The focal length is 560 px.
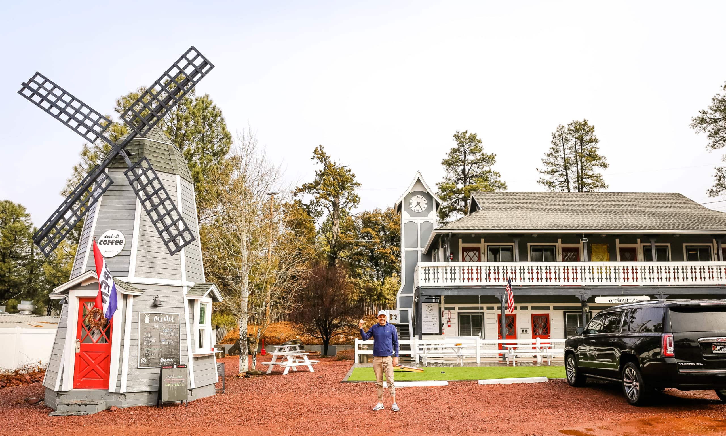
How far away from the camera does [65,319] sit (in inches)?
565

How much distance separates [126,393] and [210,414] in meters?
2.54

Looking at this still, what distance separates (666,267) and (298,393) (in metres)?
17.4

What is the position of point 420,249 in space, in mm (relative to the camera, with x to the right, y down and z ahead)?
(2960, 1615, 28891)

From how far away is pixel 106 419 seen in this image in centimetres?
1198

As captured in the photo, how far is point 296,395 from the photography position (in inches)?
570

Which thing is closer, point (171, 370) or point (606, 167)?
point (171, 370)

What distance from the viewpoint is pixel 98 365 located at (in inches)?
529

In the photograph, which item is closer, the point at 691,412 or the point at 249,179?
the point at 691,412

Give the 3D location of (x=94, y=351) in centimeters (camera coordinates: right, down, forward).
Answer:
(-648, 322, 1355)

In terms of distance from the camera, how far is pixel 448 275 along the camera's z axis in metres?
23.7

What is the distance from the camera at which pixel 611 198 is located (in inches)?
1137

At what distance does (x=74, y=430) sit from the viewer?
10805 millimetres

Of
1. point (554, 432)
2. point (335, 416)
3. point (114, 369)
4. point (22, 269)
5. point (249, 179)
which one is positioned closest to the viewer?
point (554, 432)

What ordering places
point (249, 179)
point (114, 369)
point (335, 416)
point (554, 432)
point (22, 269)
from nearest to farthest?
point (554, 432), point (335, 416), point (114, 369), point (249, 179), point (22, 269)

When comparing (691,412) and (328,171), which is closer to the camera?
(691,412)

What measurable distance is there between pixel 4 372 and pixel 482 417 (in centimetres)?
1852

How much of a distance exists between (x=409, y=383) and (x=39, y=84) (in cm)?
1378

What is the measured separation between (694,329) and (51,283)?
38.5 m

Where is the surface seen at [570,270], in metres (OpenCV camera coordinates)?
(8.85, 2.22, 23.91)

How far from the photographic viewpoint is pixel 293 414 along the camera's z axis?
37.4 ft

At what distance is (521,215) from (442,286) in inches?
222

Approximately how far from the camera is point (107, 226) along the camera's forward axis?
1466cm
